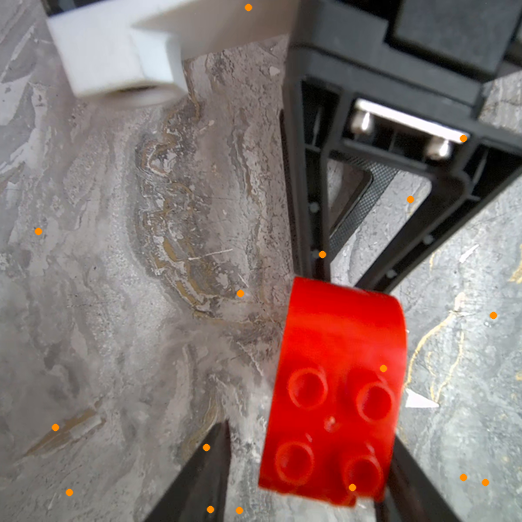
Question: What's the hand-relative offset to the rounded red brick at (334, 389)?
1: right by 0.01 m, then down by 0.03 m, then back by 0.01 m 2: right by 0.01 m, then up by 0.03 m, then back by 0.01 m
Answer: 2

